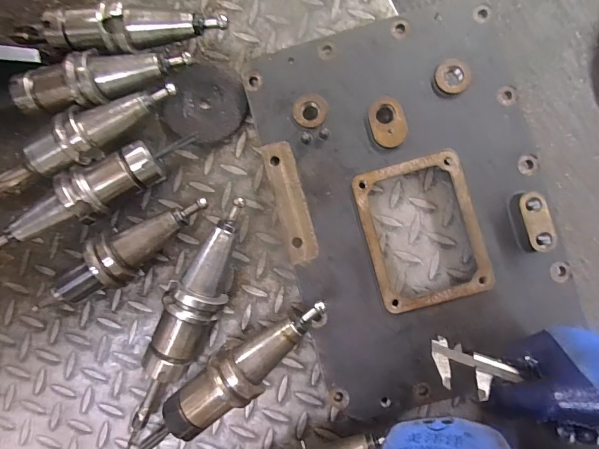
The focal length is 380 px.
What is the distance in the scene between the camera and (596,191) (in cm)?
72.7

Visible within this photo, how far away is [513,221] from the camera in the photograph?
0.386 m

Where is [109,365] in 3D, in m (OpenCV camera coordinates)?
(-0.214, 0.158, 0.429)

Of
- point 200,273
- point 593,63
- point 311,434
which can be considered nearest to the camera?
point 200,273

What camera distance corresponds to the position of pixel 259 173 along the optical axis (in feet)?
1.390

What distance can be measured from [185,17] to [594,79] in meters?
0.763

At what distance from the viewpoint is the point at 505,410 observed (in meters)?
0.309

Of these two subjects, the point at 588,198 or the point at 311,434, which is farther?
the point at 588,198

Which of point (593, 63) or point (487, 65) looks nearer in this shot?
point (487, 65)

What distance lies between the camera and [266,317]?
1.378ft

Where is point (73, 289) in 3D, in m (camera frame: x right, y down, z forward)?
(-0.236, 0.067, 0.398)

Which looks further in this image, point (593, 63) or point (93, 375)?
point (593, 63)

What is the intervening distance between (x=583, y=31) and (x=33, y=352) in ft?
3.396

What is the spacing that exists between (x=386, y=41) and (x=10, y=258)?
48.6cm

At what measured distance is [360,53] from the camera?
40.3 centimetres

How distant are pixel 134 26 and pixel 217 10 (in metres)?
0.099

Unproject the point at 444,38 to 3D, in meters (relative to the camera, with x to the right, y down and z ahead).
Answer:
(0.152, -0.195, 0.399)

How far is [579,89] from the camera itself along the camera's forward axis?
734mm

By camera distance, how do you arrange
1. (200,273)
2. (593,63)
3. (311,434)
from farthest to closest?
1. (593,63)
2. (311,434)
3. (200,273)

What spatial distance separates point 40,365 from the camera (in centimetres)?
43.6

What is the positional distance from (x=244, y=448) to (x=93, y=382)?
0.184m

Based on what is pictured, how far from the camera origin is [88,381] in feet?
1.412

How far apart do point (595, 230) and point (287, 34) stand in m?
0.688
